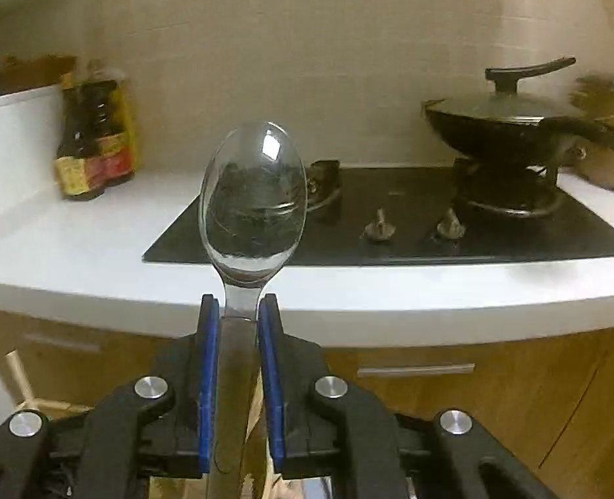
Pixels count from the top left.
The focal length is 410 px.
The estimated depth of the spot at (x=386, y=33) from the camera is 81 cm.
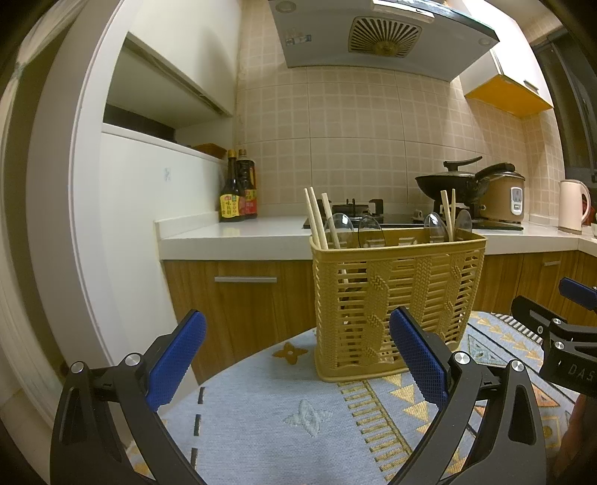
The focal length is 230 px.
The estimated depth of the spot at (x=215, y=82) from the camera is 71 cm.
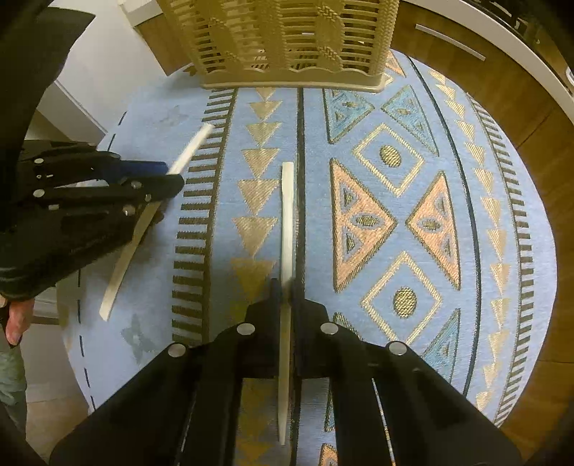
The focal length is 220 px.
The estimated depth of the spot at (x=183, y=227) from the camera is 15 cm.
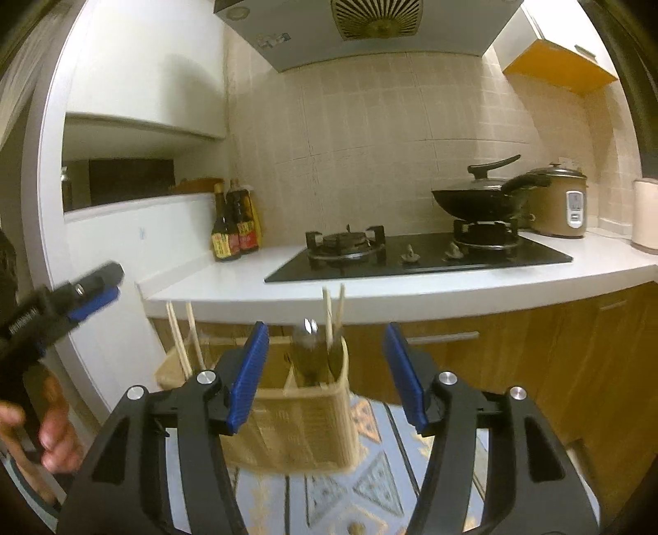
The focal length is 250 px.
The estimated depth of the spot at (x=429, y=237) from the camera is 76 cm.
